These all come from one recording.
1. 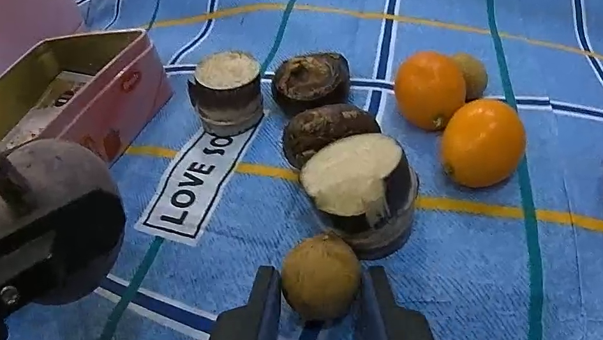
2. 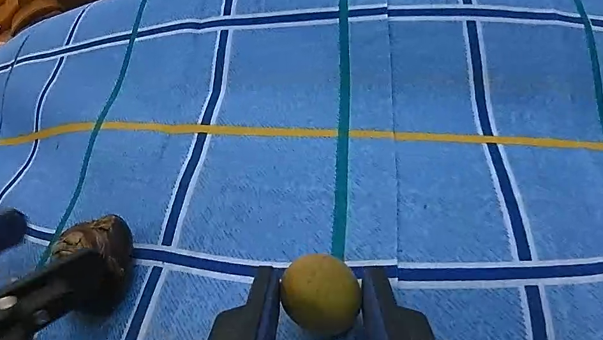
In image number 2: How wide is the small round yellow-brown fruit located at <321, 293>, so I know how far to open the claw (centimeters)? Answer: 2.8 centimetres.
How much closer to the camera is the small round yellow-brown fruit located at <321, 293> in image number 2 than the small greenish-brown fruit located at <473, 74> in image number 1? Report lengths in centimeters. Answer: 8.3 centimetres.
